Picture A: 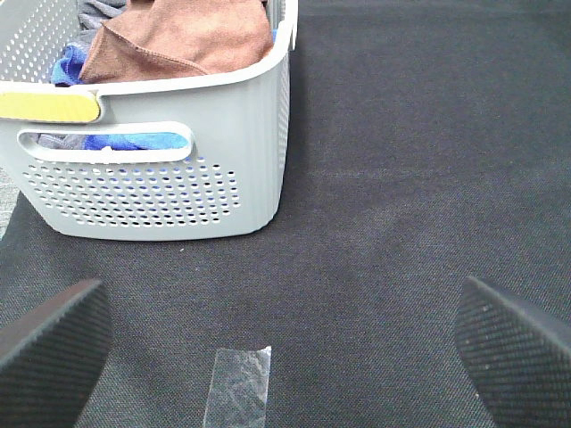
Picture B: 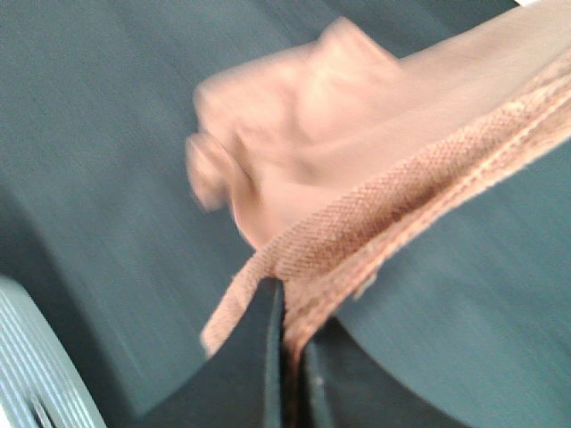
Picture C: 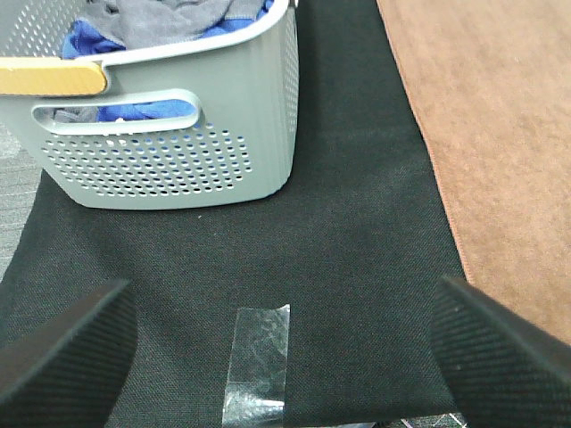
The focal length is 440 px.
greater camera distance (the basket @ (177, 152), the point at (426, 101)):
the point at (426, 101)
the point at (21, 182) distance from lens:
19 inches
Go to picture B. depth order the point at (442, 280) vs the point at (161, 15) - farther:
the point at (161, 15)
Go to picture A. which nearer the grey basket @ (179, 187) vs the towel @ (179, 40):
the grey basket
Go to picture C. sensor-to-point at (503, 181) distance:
17 inches
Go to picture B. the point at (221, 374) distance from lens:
3 inches
